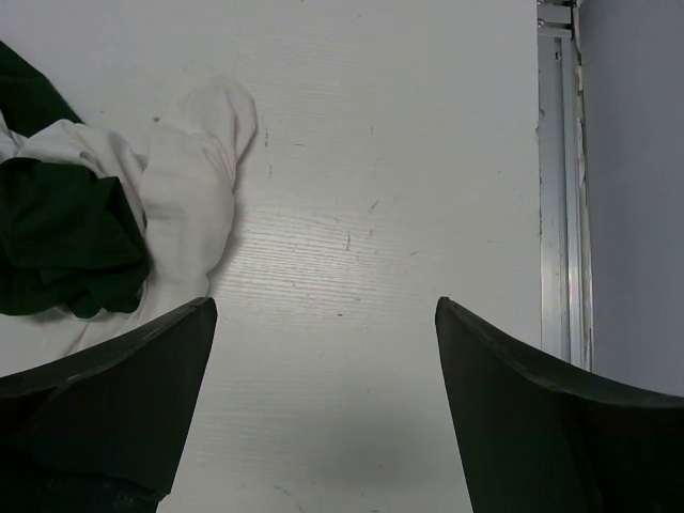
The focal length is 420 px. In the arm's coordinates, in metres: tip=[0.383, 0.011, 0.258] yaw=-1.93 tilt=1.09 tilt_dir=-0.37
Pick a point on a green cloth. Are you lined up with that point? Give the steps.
Green cloth: pixel (72, 245)
Spot straight below the gripper: (331, 332)
Gap right in the image ≈ -0.202 m
Gap up in the image ≈ 0.063 m
Image right, in the arm's axes = (cos(yaw), sin(yaw)) = (cos(-1.93), sin(-1.93)) = (-0.352, -0.936)
Image up, in the arm's axes = (-sin(yaw), cos(yaw)) = (0.936, -0.352)
Move = gap right * image right + gap up * image up = -0.202 * (-0.352, -0.936) + 0.063 * (0.936, -0.352) = (0.130, 0.167) m
New position = tip + move = (0.383, 0.011) + (0.130, 0.167) = (0.513, 0.178) m
Distance to move = sqrt(0.130^2 + 0.167^2) = 0.212 m
Lined up (within 0.02 m)? 0.212 >= 0.02, so no
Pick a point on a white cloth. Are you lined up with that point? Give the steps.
White cloth: pixel (200, 138)
Spot straight below the gripper: (331, 332)
Gap right in the image ≈ -0.124 m
Gap up in the image ≈ 0.177 m
Image right, in the arm's axes = (cos(yaw), sin(yaw)) = (cos(-1.93), sin(-1.93)) = (-0.352, -0.936)
Image up, in the arm's axes = (-sin(yaw), cos(yaw)) = (0.936, -0.352)
Move = gap right * image right + gap up * image up = -0.124 * (-0.352, -0.936) + 0.177 * (0.936, -0.352) = (0.209, 0.054) m
New position = tip + move = (0.383, 0.011) + (0.209, 0.054) = (0.592, 0.065) m
Distance to move = sqrt(0.209^2 + 0.054^2) = 0.216 m
Lined up (within 0.02 m)? 0.216 >= 0.02, so no
